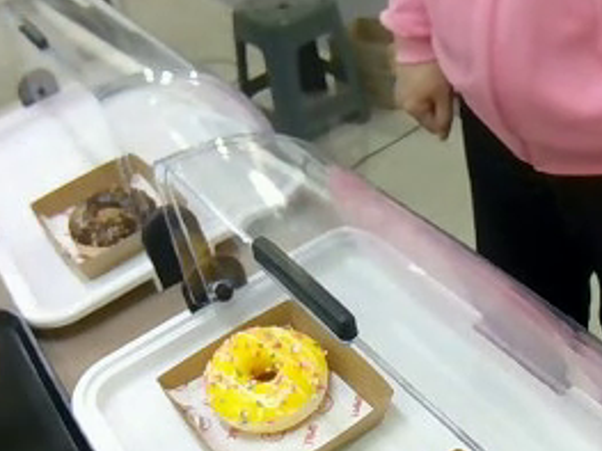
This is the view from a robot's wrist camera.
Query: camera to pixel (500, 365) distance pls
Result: The depth of pixel (500, 365) is 587 millimeters.
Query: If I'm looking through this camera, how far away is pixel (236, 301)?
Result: In this image, the depth of pixel (236, 301) is roughly 728 millimeters.
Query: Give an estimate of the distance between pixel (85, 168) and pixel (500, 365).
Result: In the real scene, pixel (85, 168) and pixel (500, 365) are separated by 623 millimeters, point to point.
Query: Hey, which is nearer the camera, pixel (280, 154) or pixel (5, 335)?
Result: Between pixel (280, 154) and pixel (5, 335), the lens is nearest to pixel (280, 154).
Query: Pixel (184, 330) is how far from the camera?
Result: In camera coordinates, pixel (184, 330) has a depth of 710 millimeters.
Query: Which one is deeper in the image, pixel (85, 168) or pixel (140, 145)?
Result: Of pixel (140, 145) and pixel (85, 168), the one sitting further away is pixel (85, 168).
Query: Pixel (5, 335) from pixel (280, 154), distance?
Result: The distance of pixel (5, 335) from pixel (280, 154) is about 371 millimeters.
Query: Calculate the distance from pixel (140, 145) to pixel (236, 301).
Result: Measured point to point, pixel (140, 145) and pixel (236, 301) are 166 millimeters apart.
